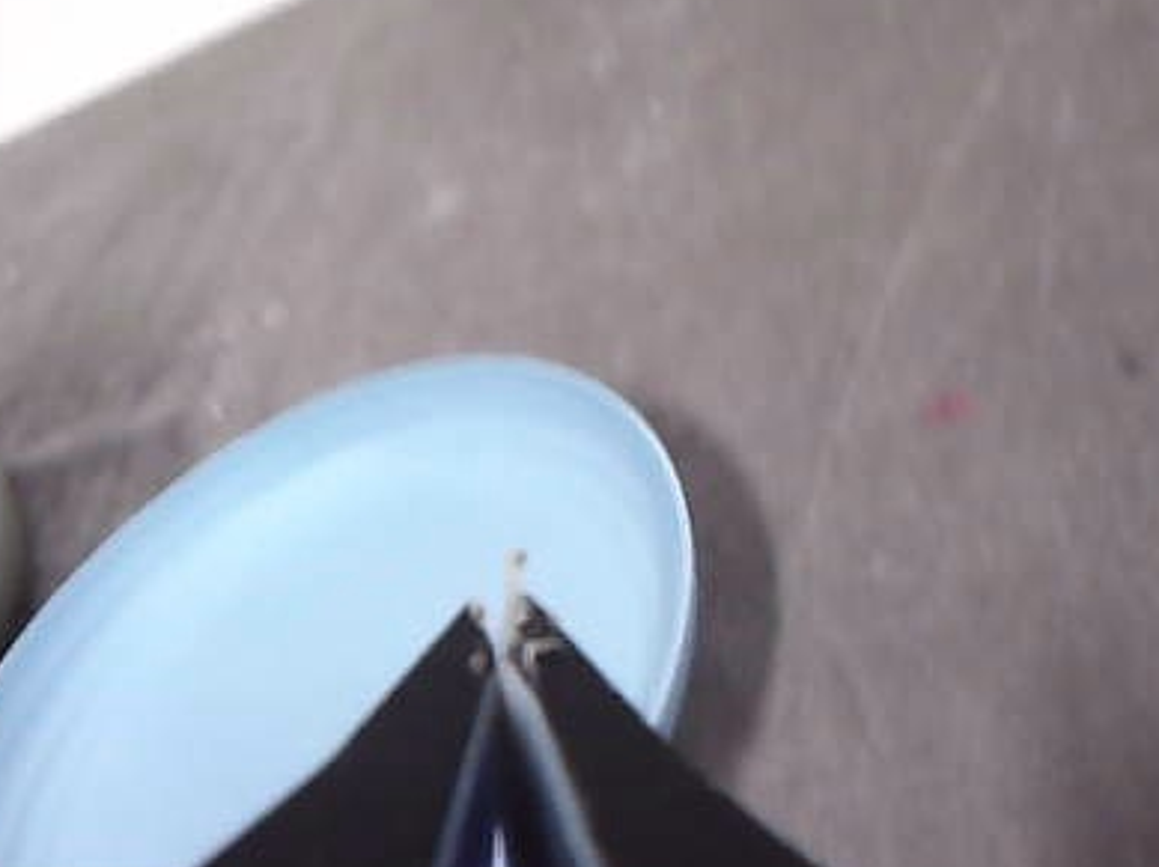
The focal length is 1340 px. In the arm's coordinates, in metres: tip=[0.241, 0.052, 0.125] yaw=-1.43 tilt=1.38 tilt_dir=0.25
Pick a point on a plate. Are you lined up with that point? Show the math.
Plate: pixel (305, 624)
Spot straight below the gripper: below the picture
Error right in the picture ≈ -0.109 m
Error up in the picture ≈ 0.150 m
Picture right, in the arm's axes = (cos(yaw), sin(yaw)) = (cos(-1.43), sin(-1.43)) = (0.140, -0.990)
Picture up, in the arm's axes = (-sin(yaw), cos(yaw)) = (0.990, 0.140)
Move = error right · picture right + error up · picture up = -0.109 · (0.140, -0.990) + 0.150 · (0.990, 0.140) = (0.133, 0.129) m
Target = tip + move = (0.241, 0.052) + (0.133, 0.129) = (0.374, 0.181) m
Length of the move = √(0.133² + 0.129²) = 0.185 m
Lined up (within 0.02 m)? 0.185 ≥ 0.02, so no
